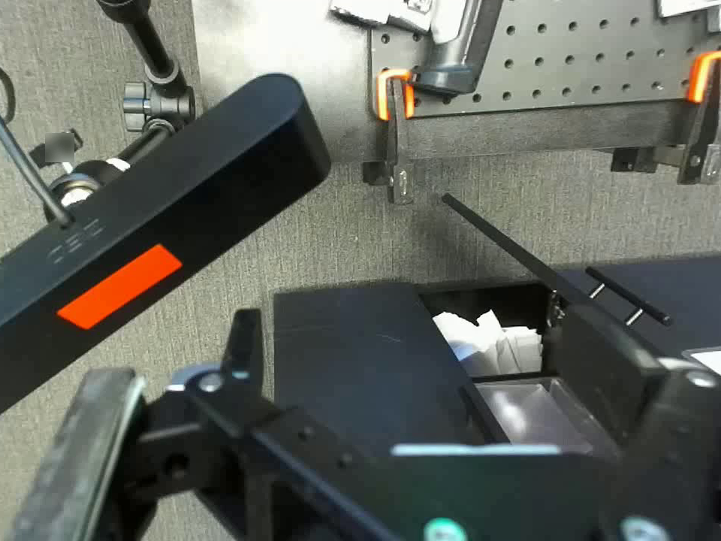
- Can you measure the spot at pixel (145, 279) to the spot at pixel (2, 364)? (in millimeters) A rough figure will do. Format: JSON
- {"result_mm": 57}
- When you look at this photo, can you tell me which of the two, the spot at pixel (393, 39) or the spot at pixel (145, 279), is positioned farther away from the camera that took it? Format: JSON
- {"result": "spot at pixel (393, 39)"}
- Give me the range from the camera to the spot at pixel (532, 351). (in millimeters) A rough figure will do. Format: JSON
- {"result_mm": 1310}
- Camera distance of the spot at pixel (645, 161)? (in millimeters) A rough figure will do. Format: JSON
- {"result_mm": 585}
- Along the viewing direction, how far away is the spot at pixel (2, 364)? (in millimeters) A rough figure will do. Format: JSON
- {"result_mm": 177}
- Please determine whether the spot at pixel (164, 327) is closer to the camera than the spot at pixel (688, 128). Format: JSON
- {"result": false}
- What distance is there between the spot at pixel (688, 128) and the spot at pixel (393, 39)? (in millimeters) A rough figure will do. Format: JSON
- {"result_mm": 294}
